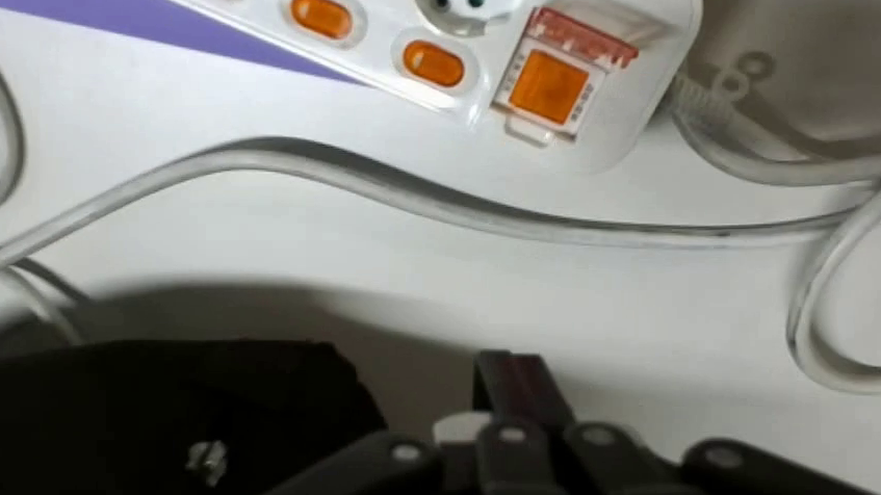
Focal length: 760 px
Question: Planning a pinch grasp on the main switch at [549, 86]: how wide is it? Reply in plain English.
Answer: The main switch at [549, 86] is approximately 2.2 cm in width.

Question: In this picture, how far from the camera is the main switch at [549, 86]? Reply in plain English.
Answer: The depth of the main switch at [549, 86] is 26.5 cm.

